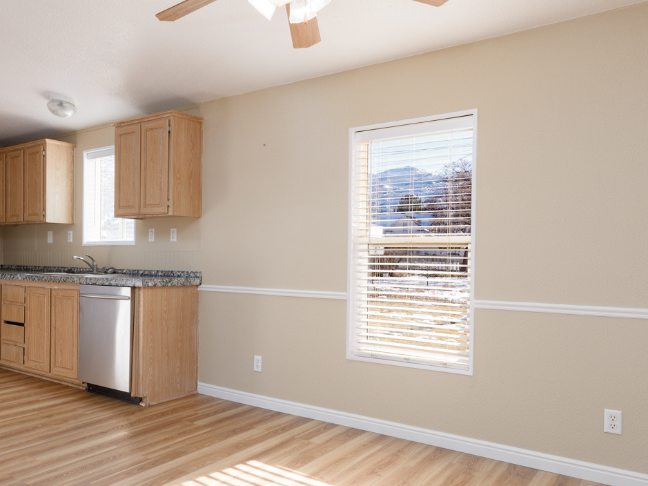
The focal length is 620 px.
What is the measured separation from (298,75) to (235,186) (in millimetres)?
932

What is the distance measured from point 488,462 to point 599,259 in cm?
119

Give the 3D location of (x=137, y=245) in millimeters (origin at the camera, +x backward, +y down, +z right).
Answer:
(-5244, 21, -1635)

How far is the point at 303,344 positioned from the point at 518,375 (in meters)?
1.38

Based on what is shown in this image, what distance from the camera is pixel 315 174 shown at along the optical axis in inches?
165

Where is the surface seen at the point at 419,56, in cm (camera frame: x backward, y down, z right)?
(-382, -110, 54)

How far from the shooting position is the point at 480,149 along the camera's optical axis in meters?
3.60

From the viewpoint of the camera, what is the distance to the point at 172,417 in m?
3.97

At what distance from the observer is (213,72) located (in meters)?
4.17

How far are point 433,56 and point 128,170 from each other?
243 cm

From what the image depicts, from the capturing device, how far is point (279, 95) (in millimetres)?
4388

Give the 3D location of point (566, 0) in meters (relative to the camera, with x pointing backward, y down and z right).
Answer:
(-3.20, -1.15, 1.12)

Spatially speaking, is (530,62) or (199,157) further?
(199,157)

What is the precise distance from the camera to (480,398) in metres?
3.55

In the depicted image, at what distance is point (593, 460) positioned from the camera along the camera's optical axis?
3.26m

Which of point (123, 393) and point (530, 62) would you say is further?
point (123, 393)

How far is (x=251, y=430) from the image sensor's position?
12.4ft

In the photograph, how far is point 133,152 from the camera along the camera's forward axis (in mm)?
4752

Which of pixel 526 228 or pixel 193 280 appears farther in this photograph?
pixel 193 280

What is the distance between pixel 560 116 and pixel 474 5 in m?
0.72

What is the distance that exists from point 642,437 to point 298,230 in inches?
87.9
